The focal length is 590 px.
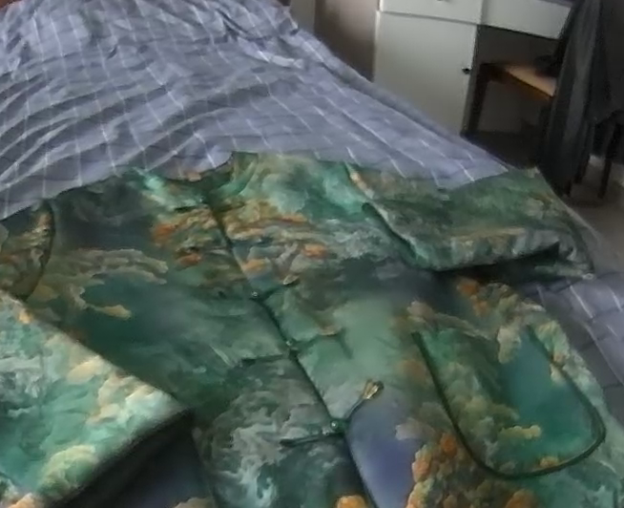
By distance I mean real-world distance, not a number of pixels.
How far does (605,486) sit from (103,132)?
0.813m

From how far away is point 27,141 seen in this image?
2.727ft

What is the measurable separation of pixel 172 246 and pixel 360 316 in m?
0.205

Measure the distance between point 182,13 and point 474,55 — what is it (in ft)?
3.396

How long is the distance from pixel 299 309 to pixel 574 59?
5.722ft

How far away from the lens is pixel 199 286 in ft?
1.643

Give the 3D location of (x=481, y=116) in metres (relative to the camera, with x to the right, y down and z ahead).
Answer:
(0.749, -0.632, 2.490)

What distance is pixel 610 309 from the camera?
0.616 metres

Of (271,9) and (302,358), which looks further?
(271,9)

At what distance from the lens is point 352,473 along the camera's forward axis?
13.02 inches

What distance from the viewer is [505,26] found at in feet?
6.357

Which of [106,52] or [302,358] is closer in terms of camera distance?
[302,358]

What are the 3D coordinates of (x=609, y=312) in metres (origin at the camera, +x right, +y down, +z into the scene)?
(0.340, 0.044, 0.612)

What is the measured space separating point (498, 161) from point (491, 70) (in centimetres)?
147.2

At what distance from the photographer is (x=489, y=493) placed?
13.39 inches

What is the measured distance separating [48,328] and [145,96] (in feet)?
2.463

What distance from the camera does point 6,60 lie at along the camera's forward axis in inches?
50.16

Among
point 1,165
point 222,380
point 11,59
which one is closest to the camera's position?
point 222,380

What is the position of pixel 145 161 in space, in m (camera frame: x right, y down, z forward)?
(-0.216, -0.130, 0.767)

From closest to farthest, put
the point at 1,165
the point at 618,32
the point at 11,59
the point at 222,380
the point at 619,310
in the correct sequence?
the point at 222,380, the point at 619,310, the point at 1,165, the point at 11,59, the point at 618,32

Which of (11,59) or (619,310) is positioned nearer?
(619,310)

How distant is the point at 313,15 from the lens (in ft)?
6.903

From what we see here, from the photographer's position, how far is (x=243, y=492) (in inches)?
12.59
